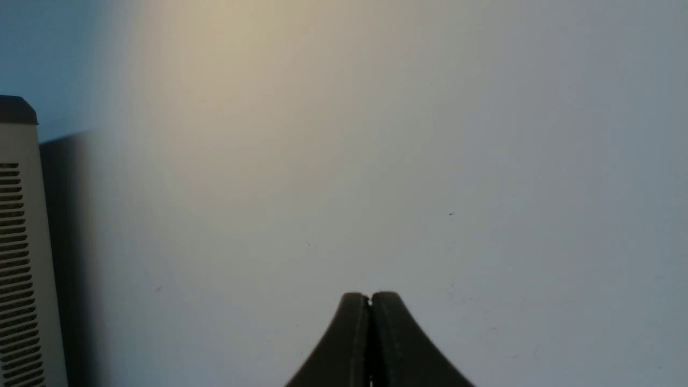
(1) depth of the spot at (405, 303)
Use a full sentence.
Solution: The range from the camera to the spot at (405, 303) is 76.0 cm.
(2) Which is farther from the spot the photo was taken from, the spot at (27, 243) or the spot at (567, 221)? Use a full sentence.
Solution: In terms of distance to the camera, between the spot at (27, 243) and the spot at (567, 221) the larger belongs to the spot at (27, 243).
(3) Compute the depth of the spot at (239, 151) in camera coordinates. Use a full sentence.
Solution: The photo places the spot at (239, 151) at a depth of 93.1 cm.
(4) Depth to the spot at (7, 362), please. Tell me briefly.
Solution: The scene depth at the spot at (7, 362) is 118.8 cm.
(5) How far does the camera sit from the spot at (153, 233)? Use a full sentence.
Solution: The spot at (153, 233) has a depth from the camera of 109.4 cm.
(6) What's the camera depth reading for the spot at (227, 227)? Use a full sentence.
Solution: Relative to the camera, the spot at (227, 227) sits at a depth of 96.2 cm.
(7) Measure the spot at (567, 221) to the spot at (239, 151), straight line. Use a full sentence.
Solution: The segment joining the spot at (567, 221) and the spot at (239, 151) has a length of 59.1 cm.
